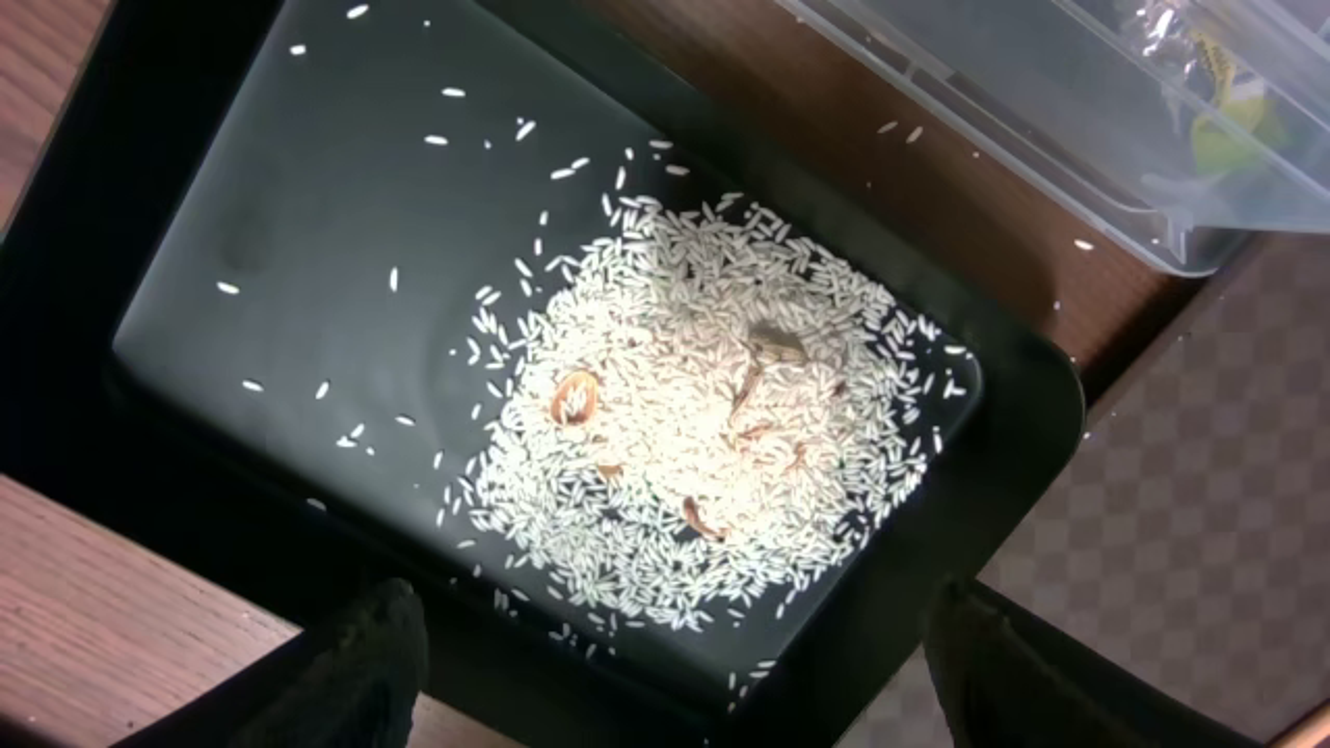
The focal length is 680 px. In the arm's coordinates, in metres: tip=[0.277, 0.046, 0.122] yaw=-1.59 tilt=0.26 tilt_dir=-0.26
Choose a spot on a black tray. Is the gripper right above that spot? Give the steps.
Black tray: at (264, 227)
Spot straight below the gripper: (642, 401)
Error right in the image: about -0.116 m
Error up in the image: about 0.055 m
Image right, in the arm's axes = (cos(yaw), sin(yaw)) = (cos(-1.59), sin(-1.59)) = (-0.019, -1.000)
Image up, in the arm's axes = (-sin(yaw), cos(yaw)) = (1.000, -0.019)
Move = error right * image right + error up * image up = -0.116 * (-0.019, -1.000) + 0.055 * (1.000, -0.019) = (0.057, 0.115) m
Goal = tip + move = (0.277, 0.046) + (0.057, 0.115) = (0.334, 0.161) m
Length of the move = sqrt(0.057^2 + 0.115^2) = 0.128 m
Lined up (within 0.02 m)? 0.128 >= 0.02, so no
